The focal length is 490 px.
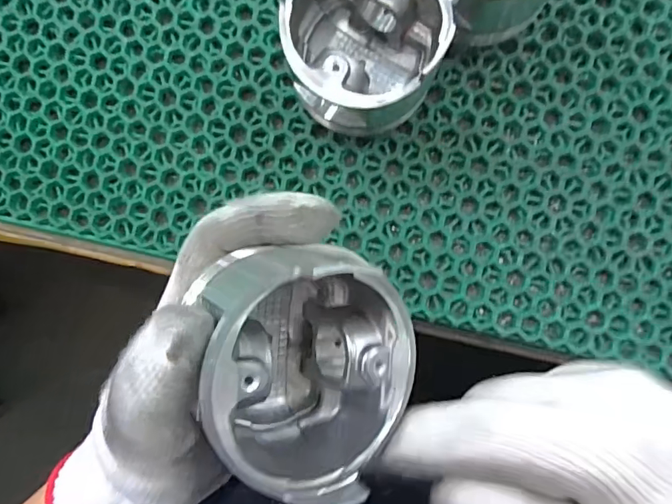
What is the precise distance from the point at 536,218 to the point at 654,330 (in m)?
0.077

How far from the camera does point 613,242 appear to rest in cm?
24.9

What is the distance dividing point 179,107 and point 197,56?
28mm

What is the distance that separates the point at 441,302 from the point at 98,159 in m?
0.194

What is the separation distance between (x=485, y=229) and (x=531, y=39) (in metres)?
0.099

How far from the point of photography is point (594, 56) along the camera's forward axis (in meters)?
0.252

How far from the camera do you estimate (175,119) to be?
257 mm

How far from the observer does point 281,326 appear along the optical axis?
0.181m

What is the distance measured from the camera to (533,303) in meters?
0.248

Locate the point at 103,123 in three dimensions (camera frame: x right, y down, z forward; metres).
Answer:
(-0.124, -0.068, 0.257)

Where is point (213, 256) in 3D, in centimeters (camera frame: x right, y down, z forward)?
(-4.4, 0.2, 17.1)

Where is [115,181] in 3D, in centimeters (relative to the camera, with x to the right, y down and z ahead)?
(-11.7, -3.7, 25.5)

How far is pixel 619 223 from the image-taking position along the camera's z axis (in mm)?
250

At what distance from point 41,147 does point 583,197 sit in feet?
0.926

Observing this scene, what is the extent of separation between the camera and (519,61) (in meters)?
0.254

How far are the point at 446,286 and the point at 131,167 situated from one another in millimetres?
176

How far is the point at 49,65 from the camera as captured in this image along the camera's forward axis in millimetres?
259

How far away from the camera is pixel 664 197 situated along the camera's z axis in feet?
0.821
